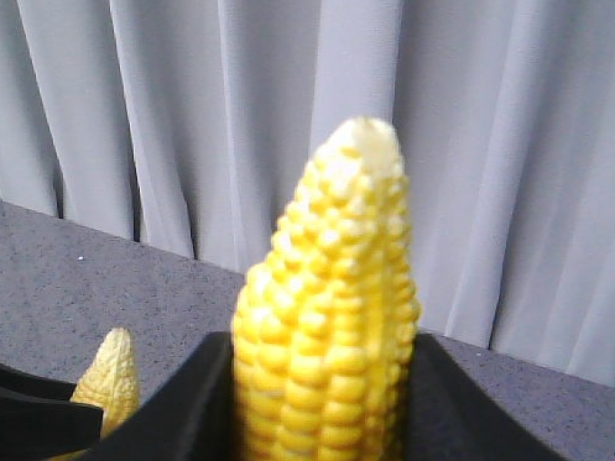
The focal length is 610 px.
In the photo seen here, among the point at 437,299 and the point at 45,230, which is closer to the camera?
the point at 437,299

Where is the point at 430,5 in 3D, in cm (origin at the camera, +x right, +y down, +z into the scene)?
(10.4, -19.1, 51.7)

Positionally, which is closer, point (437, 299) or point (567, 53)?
point (567, 53)

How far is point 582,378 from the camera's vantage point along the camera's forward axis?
2.060 ft

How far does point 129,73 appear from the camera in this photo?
0.650m

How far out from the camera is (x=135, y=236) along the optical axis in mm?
833

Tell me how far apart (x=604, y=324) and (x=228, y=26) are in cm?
45.7

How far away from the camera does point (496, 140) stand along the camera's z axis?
1.783 ft

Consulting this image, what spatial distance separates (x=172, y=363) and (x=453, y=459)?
595 mm

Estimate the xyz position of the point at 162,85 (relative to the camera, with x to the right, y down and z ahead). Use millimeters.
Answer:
(-156, -156, 665)

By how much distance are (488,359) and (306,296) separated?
1.950 ft

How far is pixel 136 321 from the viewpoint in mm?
697

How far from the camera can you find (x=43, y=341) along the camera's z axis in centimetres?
67.8

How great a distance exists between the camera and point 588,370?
622 mm

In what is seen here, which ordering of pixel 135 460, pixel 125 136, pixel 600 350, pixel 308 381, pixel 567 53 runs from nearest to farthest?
pixel 135 460
pixel 308 381
pixel 567 53
pixel 600 350
pixel 125 136

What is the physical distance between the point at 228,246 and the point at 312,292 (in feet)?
2.182

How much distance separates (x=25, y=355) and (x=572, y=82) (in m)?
0.598

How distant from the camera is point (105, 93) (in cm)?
70.4

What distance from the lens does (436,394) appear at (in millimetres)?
93

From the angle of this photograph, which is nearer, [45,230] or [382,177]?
[382,177]

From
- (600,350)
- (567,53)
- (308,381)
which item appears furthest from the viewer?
(600,350)

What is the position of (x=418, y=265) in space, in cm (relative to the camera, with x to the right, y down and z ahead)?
(12.0, 3.8, 65.8)

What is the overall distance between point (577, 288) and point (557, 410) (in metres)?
0.120
